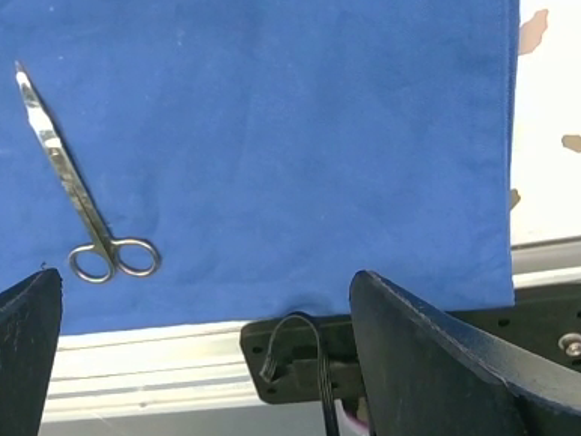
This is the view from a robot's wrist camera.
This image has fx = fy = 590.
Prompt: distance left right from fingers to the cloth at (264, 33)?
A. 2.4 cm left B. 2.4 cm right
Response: B

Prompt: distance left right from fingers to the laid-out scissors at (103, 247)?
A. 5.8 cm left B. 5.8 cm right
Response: A

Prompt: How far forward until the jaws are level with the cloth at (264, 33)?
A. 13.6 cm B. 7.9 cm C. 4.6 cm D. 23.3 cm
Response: A

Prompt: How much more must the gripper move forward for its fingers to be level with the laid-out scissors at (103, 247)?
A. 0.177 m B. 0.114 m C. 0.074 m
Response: B

